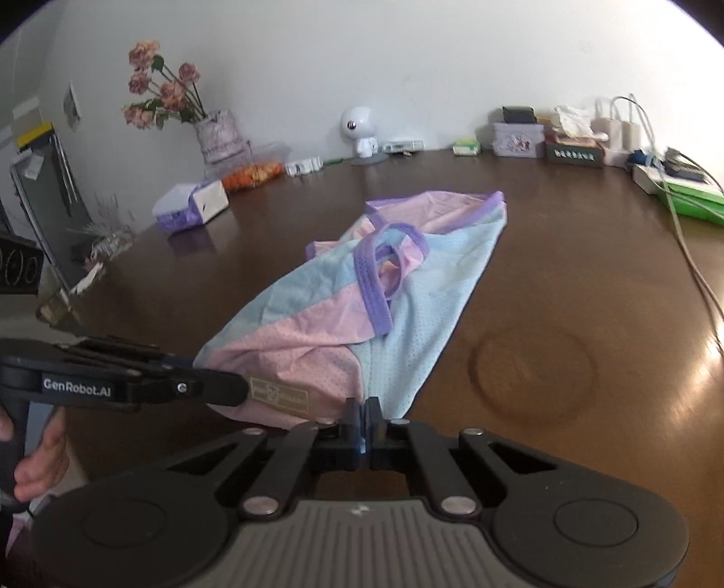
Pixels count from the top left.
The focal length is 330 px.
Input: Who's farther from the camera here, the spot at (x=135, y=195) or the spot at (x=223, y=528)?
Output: The spot at (x=135, y=195).
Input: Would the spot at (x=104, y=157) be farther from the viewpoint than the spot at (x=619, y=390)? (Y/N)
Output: Y.
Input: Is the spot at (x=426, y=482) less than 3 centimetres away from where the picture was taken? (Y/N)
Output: N.
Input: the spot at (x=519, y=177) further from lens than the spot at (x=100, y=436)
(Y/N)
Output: Y.
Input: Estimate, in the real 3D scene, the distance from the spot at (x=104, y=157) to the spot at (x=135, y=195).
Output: 47.6 centimetres.
